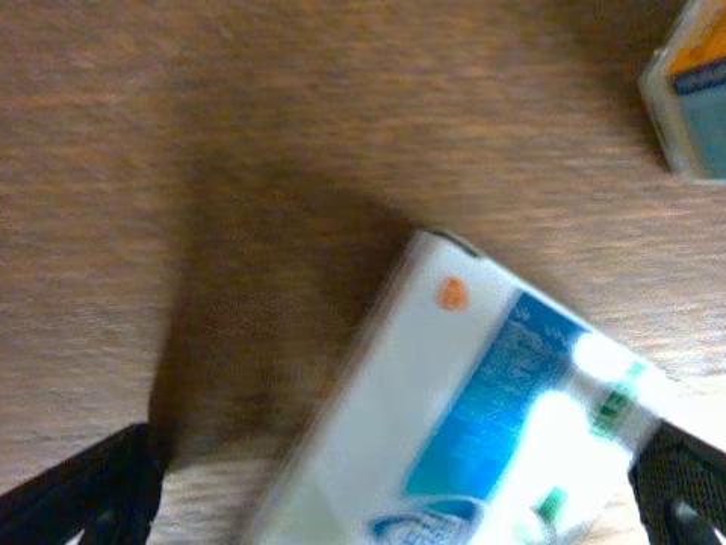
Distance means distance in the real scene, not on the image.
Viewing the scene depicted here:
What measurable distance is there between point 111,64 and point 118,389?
0.200ft

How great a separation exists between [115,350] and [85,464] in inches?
0.99

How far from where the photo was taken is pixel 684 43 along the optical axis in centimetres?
8.4

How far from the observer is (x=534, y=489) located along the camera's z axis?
0.281ft

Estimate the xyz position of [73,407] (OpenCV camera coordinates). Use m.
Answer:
(-0.057, 0.027, 0.100)

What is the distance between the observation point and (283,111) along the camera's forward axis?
92mm

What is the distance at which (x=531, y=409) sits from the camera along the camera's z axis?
0.083 m

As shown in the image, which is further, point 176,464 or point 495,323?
point 176,464

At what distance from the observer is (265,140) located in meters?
0.093

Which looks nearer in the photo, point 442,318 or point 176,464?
point 442,318

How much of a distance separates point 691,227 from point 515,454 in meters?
0.061

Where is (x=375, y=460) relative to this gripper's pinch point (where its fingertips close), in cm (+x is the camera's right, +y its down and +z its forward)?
(-0.4, -0.1, -0.9)

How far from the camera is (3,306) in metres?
0.097

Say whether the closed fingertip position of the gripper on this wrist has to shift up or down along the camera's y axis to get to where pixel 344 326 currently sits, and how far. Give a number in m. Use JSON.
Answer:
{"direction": "up", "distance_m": 0.023}

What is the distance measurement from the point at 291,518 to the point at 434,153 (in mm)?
73

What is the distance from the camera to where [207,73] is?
0.298 feet

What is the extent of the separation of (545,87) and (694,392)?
0.247 feet

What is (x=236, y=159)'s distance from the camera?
9.3cm

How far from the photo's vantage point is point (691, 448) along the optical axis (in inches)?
2.93

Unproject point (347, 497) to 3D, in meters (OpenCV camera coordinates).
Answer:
(-0.003, 0.040, 0.088)

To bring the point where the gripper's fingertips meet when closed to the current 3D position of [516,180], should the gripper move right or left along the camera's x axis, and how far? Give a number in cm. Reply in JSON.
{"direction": "right", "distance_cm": 2.4}

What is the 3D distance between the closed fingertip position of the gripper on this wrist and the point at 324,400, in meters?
0.017

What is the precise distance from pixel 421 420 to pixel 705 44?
7.8 centimetres

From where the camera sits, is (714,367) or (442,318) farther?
(714,367)

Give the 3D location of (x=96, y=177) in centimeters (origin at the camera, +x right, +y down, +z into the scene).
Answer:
(-4.9, -1.7, 9.3)
